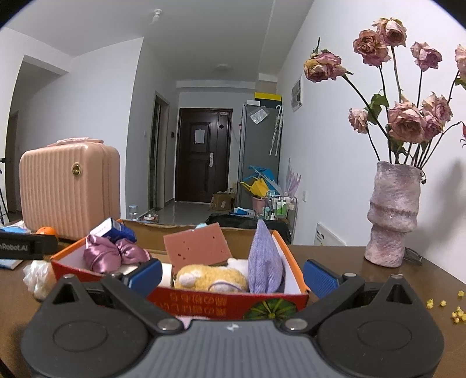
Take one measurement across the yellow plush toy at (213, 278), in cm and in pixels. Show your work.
Physical size: about 9.1 cm
Opposite edges: (176, 276), (246, 281)
Size in pixels = sqrt((246 - 176)^2 + (281 - 276)^2) = 70 px
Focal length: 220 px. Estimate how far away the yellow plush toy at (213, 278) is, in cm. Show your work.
Distance from the camera = focal length * physical size / size in pixels = 220 * 9.1 / 70 = 28.6 cm
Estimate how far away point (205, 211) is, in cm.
414.9
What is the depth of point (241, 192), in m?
3.033
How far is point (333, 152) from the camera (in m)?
1.230
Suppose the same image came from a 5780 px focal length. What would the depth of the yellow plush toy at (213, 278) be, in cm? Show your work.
Distance from the camera = focal length * physical size / size in pixels = 5780 * 9.1 / 70 = 751.4 cm
